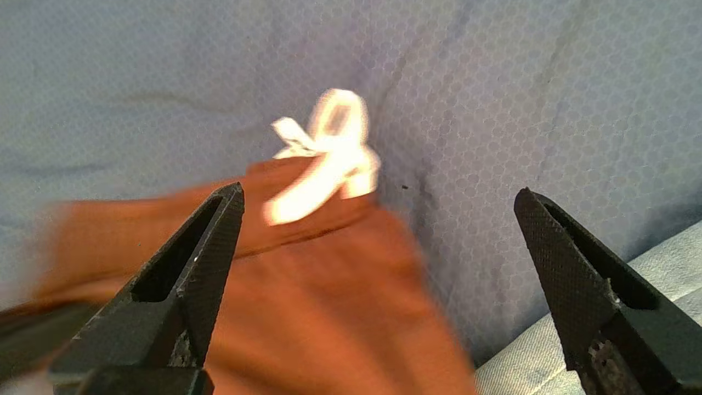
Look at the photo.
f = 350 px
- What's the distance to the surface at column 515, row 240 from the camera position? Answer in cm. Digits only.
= 22.1
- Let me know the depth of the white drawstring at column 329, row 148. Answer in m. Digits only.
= 0.242
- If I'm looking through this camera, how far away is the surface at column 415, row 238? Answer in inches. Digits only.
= 9.4
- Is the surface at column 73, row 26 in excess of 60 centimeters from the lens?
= No.
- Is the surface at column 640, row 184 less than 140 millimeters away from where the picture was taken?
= No.
